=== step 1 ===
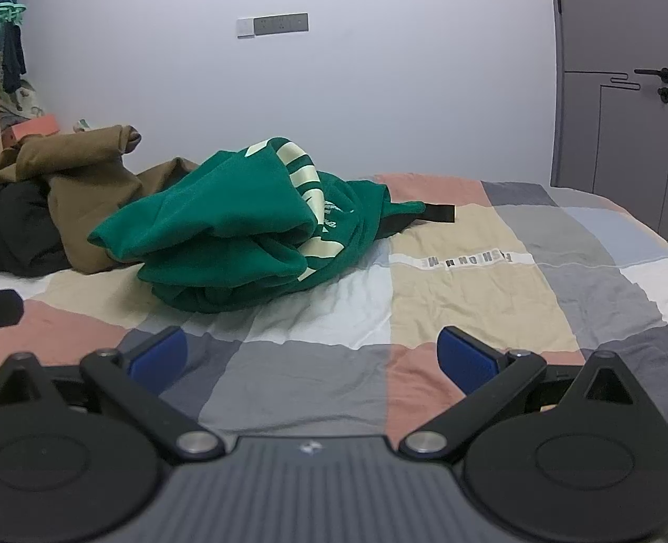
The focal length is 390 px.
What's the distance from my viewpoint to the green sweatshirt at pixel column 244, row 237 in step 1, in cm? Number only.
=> 41.8
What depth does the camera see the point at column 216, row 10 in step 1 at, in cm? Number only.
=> 154.4
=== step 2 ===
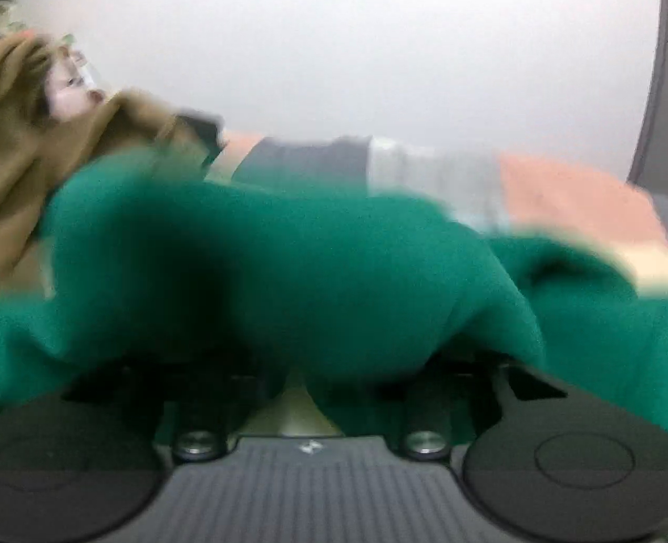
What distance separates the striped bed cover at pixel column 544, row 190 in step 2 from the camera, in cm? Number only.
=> 39.5
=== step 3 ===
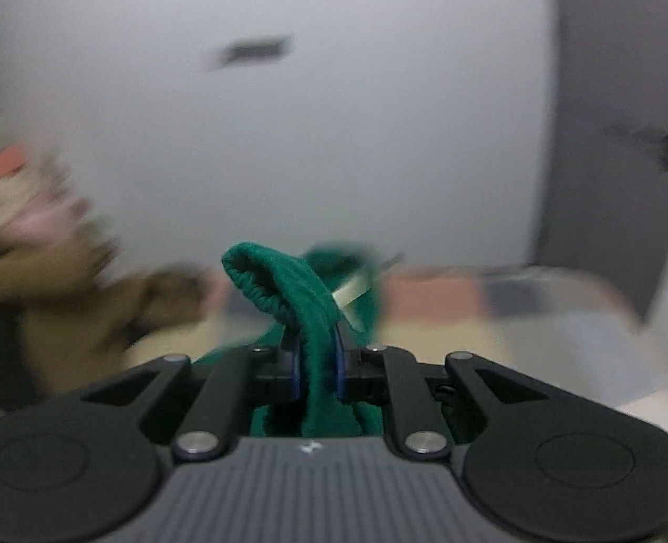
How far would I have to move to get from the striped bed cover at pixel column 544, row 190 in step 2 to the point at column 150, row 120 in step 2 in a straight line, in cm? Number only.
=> 44.8
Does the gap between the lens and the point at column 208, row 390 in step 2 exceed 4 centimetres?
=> yes
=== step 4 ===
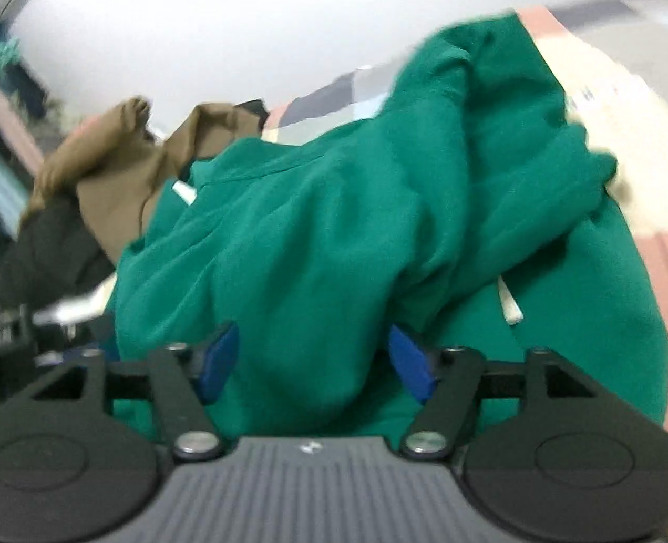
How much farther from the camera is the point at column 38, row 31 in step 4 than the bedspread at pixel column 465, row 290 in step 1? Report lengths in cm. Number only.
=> 94.2
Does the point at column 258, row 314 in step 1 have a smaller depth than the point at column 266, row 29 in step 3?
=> yes
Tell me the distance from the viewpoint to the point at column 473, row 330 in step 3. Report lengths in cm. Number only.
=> 73.1
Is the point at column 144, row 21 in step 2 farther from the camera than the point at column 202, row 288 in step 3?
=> yes
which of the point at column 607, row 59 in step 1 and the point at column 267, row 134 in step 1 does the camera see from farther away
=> point at column 267, row 134 in step 1
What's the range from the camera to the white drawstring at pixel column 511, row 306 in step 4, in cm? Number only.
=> 20.9
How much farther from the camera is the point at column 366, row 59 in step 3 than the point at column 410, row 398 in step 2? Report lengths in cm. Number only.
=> 141.1
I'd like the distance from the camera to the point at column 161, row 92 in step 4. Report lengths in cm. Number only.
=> 173.8
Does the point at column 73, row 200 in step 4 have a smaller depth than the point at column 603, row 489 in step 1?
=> no
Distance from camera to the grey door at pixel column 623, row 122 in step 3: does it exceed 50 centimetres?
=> yes
